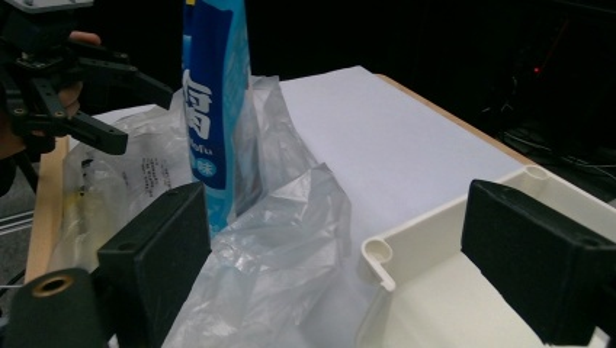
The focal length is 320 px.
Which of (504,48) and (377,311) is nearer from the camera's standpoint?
(377,311)

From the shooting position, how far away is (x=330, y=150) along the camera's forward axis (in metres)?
0.411

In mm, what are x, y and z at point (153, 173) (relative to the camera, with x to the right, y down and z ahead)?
(-166, -1, 339)

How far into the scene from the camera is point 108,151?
0.827 feet

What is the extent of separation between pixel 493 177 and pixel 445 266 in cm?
17.2

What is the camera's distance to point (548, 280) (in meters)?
0.067

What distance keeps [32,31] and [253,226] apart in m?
0.234

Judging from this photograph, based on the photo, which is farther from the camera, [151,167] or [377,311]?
[151,167]

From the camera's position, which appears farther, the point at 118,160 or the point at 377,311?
the point at 118,160

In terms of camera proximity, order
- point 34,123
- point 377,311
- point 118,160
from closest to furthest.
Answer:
point 377,311 < point 34,123 < point 118,160

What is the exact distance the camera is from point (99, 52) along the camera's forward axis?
300 millimetres

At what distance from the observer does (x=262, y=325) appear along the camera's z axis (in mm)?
231

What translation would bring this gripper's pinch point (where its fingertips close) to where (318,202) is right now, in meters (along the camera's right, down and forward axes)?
(-0.002, 0.011, 0.083)

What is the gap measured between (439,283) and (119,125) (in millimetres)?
382

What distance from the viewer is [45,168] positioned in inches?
14.74

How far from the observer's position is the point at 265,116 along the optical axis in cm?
33.7

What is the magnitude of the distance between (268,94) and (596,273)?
1.117ft

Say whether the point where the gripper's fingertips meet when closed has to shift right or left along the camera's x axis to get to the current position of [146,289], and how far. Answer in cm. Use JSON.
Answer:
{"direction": "left", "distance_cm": 4.0}

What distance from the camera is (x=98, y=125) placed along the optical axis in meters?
0.241

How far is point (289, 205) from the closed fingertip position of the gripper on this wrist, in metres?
0.087

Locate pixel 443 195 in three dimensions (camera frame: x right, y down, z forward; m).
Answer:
(0.155, 0.024, 0.358)

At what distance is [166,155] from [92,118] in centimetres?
11.0

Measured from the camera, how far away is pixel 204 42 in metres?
0.163

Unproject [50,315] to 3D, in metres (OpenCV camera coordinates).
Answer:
(-0.041, 0.023, 0.050)

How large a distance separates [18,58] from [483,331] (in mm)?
414

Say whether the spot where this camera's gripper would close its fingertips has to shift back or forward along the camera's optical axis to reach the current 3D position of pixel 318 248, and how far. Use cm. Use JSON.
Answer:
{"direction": "forward", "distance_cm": 6.1}

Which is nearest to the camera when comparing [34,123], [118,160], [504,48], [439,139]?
[34,123]
